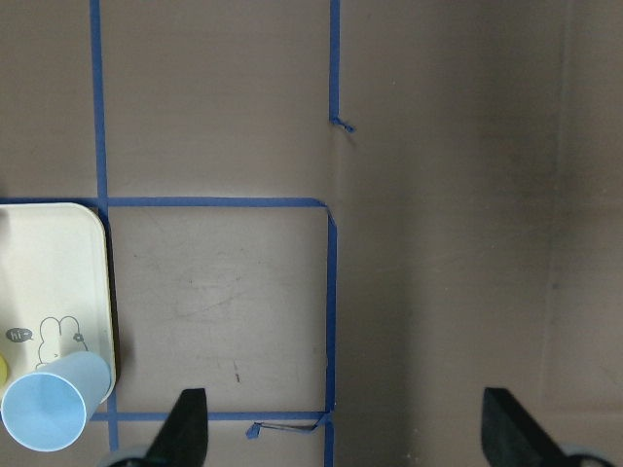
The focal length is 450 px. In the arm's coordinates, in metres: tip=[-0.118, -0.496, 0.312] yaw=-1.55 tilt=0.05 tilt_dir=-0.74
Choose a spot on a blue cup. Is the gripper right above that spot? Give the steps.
Blue cup: pixel (51, 403)
Where the gripper would land: (318, 265)
Gap right in the image ≈ -0.276 m
Gap up in the image ≈ -0.131 m
Image right, in the arm's axes = (cos(yaw), sin(yaw)) = (cos(-1.55), sin(-1.55)) = (0.021, -1.000)
Image up, in the arm's axes = (-sin(yaw), cos(yaw)) = (1.000, 0.021)
Move = gap right · image right + gap up · image up = -0.276 · (0.021, -1.000) + (-0.131) · (1.000, 0.021) = (-0.137, 0.273) m
Goal = tip + move = (-0.118, -0.496) + (-0.137, 0.273) = (-0.255, -0.223) m
Distance to move = √((-0.137)² + 0.273²) = 0.305 m
Lined up (within 0.02 m)? 0.305 ≥ 0.02, so no
